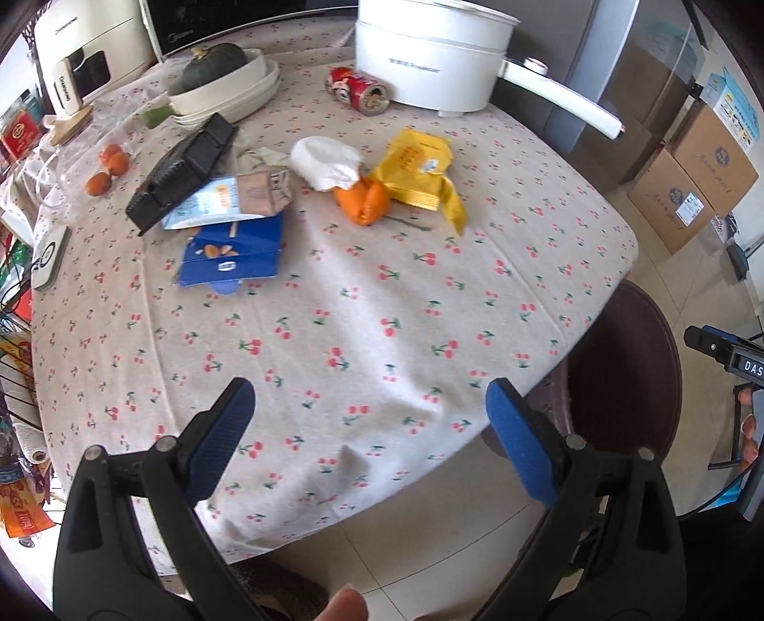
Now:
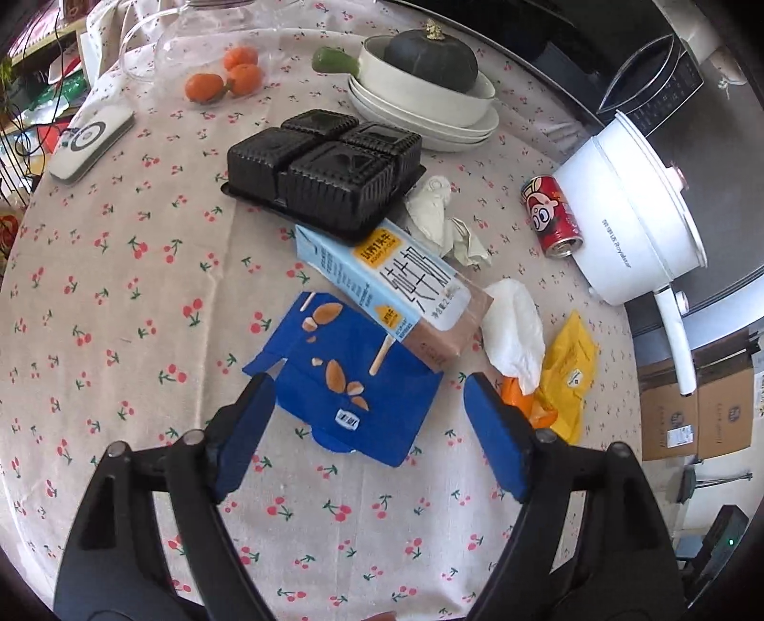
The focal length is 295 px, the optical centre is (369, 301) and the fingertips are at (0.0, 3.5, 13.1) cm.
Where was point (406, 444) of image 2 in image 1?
[272, 263]
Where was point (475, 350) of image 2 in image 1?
[306, 194]
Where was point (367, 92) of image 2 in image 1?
[186, 116]
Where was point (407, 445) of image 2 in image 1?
[273, 263]
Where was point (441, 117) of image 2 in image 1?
[232, 94]
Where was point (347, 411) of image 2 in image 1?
[225, 261]
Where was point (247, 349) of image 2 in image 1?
[166, 280]
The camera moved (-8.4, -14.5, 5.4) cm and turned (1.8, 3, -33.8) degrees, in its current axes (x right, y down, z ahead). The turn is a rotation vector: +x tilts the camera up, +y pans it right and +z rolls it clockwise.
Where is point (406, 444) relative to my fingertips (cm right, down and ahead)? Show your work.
Same point in image 1: (272, 263)
Lens distortion: too large to triangulate
Estimated depth: about 15.5 cm
Right of the camera: about 2.1 cm
Down from the camera: about 8.3 cm
Offset = (right, down, depth) - fingertips = (2.1, 8.3, 15.5) - (0.0, 3.5, 13.1) = (2.1, 4.8, 2.4) cm
Between the fingers? no
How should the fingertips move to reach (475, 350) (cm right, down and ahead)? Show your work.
Same point in image 1: (306, 194)
Lens distortion: too large to triangulate
Estimated depth: about 20.0 cm
Right of the camera: about 7.6 cm
Down from the camera: about 3.6 cm
Offset = (right, down, depth) - fingertips = (7.6, 3.6, 20.0) - (0.0, 3.5, 13.1) = (7.6, 0.1, 6.9) cm
Between the fingers? no
